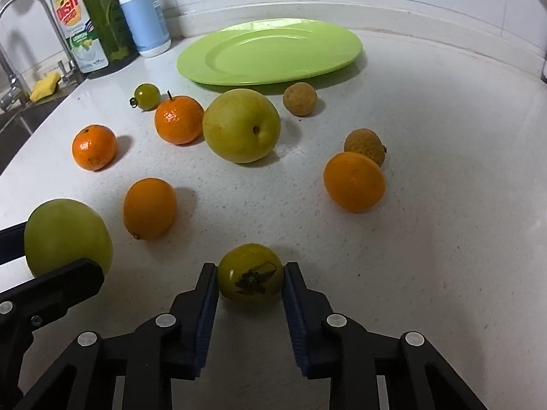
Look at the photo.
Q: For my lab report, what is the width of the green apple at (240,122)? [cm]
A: 4.7 centimeters
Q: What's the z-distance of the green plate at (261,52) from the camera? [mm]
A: 298 millimeters
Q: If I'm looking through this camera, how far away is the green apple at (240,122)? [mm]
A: 153 millimeters
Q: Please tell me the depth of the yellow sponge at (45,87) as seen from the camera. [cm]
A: 46.5 centimeters
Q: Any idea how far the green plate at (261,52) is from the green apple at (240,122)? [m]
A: 0.202 meters
